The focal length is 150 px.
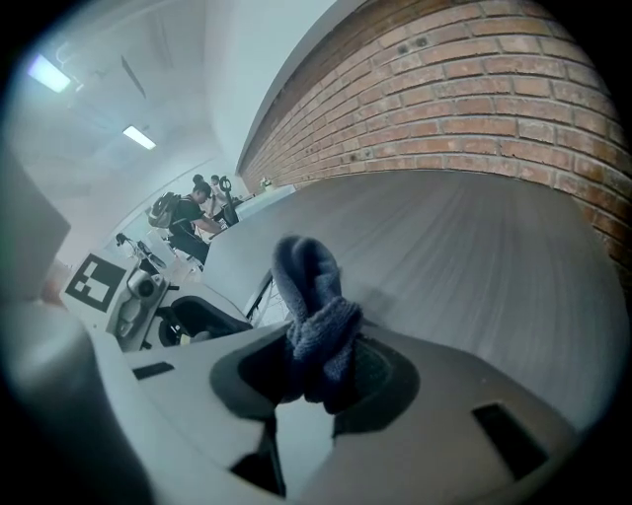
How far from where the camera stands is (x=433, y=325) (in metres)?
0.101

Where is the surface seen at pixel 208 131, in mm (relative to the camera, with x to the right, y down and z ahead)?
(-2718, -3025, 2695)

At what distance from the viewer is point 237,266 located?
0.327 meters

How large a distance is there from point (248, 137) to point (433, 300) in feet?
6.609

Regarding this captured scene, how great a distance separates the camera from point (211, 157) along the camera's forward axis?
9.937 feet

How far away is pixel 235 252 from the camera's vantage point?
41.1 centimetres

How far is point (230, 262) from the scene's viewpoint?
1.178 feet

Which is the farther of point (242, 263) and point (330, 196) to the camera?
point (330, 196)

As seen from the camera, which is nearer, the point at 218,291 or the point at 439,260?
the point at 439,260

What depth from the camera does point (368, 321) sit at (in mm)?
131

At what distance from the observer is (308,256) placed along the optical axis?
0.368ft

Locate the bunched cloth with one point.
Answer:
(317,316)

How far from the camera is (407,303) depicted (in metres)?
0.129

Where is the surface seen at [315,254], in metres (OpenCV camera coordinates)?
(0.000, 0.004, 0.114)

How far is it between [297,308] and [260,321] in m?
0.111

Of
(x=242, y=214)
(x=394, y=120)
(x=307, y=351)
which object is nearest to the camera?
(x=307, y=351)

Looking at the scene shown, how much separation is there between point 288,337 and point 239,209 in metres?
1.542

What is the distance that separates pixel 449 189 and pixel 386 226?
8.65 inches
